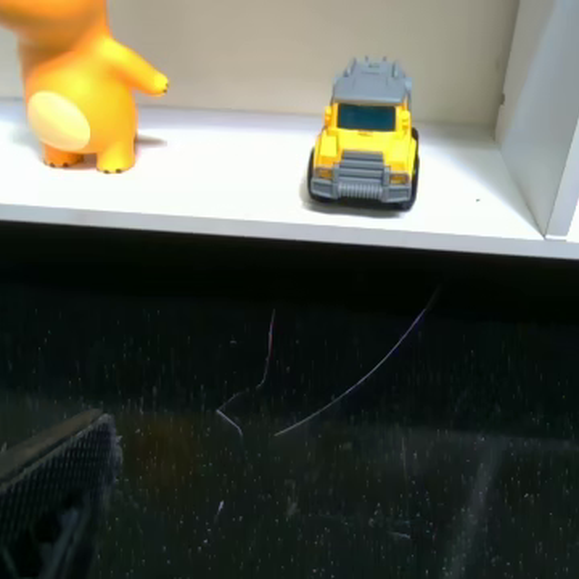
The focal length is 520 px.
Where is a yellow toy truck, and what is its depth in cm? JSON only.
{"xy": [364, 166], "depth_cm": 28.0}
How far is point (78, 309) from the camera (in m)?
0.37
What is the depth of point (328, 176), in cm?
28.8
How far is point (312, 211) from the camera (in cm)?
30.8
